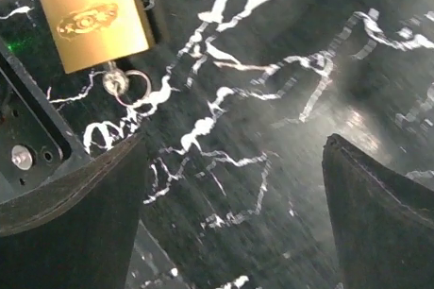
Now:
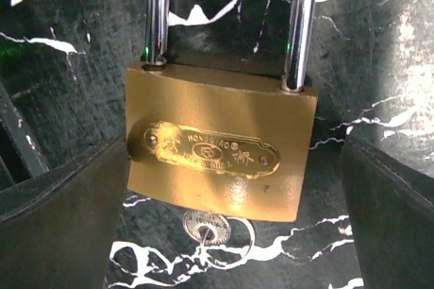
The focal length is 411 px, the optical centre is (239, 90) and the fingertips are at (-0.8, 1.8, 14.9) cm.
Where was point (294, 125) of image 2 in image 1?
out of view
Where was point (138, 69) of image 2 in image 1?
out of view
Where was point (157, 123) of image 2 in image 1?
[60, 18]
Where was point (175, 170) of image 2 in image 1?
[77, 42]
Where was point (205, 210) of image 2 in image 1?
[98, 60]
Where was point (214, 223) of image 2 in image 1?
[116, 76]
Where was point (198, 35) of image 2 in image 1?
out of view
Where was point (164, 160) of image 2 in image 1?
[70, 37]
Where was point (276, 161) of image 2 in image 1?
[117, 10]
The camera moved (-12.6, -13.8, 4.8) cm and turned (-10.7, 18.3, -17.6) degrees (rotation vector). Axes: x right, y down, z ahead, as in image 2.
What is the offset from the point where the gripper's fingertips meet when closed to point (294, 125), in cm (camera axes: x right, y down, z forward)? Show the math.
In image 1: out of view, so can't triangulate
Depth ≈ 13.6 cm
Right of the camera = (x - centre x) · depth / focal length = (294 - 239) · 13.6 / 411 = 1.8 cm
Down from the camera = (y - centre y) · depth / focal length = (125 - 90) · 13.6 / 411 = 1.2 cm
From the fingertips = (right, down, depth) - fingertips = (1.8, 1.2, 13.6) - (-0.8, 1.8, 14.9) = (2.6, -0.6, -1.3) cm
Is that point where the fingertips would close? maybe
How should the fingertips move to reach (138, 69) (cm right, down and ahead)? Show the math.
In image 1: out of view, so can't triangulate
Depth ≈ 14.1 cm
Right of the camera = (x - centre x) · depth / focal length = (138 - 239) · 14.1 / 411 = -3.5 cm
Down from the camera = (y - centre y) · depth / focal length = (69 - 90) · 14.1 / 411 = -0.7 cm
From the fingertips = (right, down, depth) - fingertips = (-3.5, -0.7, 14.1) - (-0.8, 1.8, 14.9) = (-2.7, -2.5, -0.8) cm
Is that point where the fingertips would close? no
